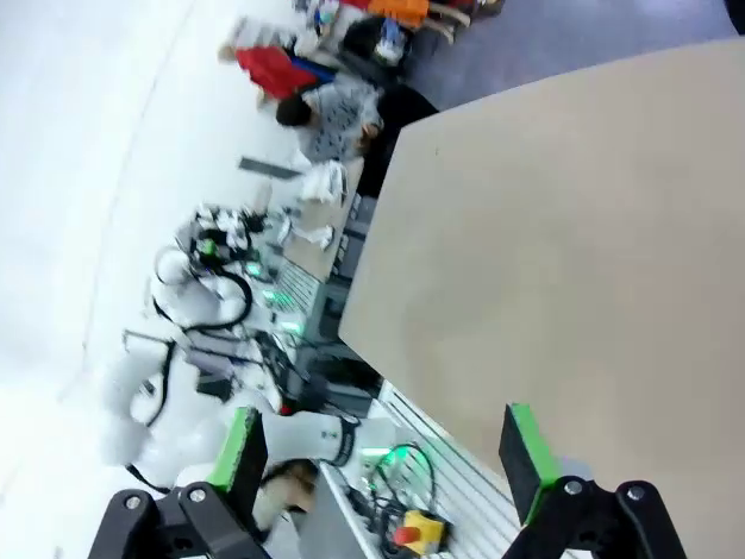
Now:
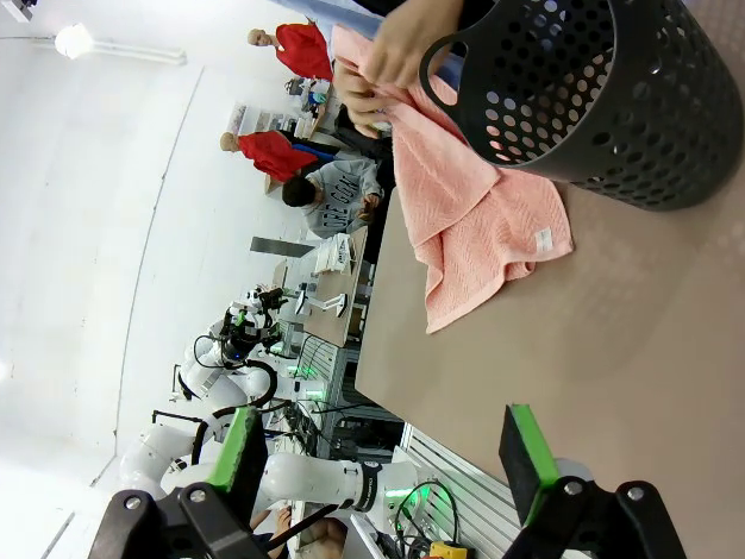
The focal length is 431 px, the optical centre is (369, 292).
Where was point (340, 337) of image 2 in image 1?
[324, 271]
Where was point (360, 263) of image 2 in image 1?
[351, 196]
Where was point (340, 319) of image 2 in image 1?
[326, 253]
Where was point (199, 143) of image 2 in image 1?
[194, 53]
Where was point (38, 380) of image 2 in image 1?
[10, 290]
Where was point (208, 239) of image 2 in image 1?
[194, 152]
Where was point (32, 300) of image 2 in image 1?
[9, 208]
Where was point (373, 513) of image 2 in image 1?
[347, 468]
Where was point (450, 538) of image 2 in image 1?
[425, 506]
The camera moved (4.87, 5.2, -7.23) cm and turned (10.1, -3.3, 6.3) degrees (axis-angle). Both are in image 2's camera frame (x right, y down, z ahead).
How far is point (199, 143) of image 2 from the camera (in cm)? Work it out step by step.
In image 1: (194, 53)
Lens distortion: too large to triangulate
Depth by eye ≈ 429.6 cm
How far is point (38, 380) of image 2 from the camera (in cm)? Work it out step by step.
In image 1: (10, 290)
Lens distortion: too large to triangulate
Depth by eye ≈ 369.9 cm
